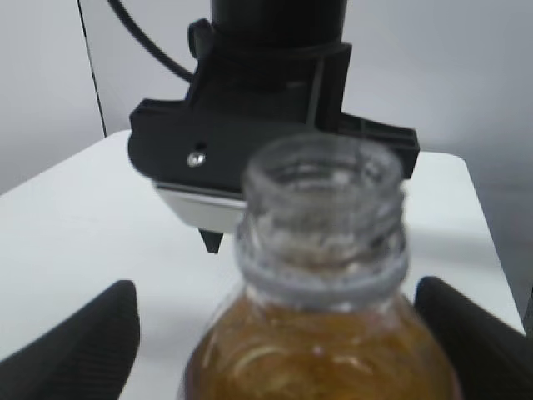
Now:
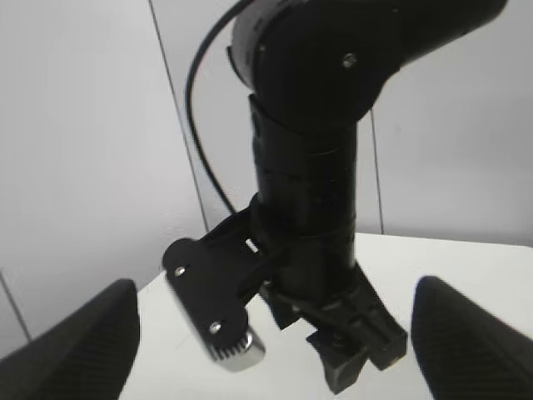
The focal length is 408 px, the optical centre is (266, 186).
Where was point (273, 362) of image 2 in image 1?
[167, 257]
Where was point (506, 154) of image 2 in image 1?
[431, 51]
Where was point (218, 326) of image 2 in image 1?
moved
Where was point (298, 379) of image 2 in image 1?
[197, 272]
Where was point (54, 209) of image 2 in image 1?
out of view
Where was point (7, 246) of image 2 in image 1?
out of view
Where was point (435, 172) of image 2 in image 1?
[358, 72]
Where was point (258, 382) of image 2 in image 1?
[146, 278]
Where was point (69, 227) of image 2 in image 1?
out of view
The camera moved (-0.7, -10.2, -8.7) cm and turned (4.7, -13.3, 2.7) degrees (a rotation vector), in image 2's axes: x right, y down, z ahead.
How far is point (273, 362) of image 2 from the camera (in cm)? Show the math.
Same point in image 1: (167, 257)
Lens distortion: small
Without the rotation = (167, 257) rotated by (-4.7, 13.3, -2.7) degrees = (267, 292)
Parallax in y = 292 − 362 = -70 px
Pixels from centre = 292 − 186 = 106 px
Depth = (focal length × move down − pixels from centre × move ahead) / parallax = (408 × (-10.2) − 106 × (-8.7)) / (-70) = (-4161.6 − (-922.2)) / (-70) = -3239.4 / (-70) = 46.3 cm
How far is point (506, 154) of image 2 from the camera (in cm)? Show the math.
Same point in image 1: (431, 51)
Lens distortion: small
Without the rotation = (431, 51) rotated by (-4.7, 13.3, -2.7) degrees = (542, 62)
Parallax in y = 62 − 154 = -92 px
Pixels from centre = 62 − 186 = -124 px
Depth = (focal length × move down − pixels from centre × move ahead) / parallax = (408 × (-10.2) − (-124) × (-8.7)) / (-92) = (-4161.6 − 1078.8) / (-92) = -5240.4 / (-92) = 57.0 cm
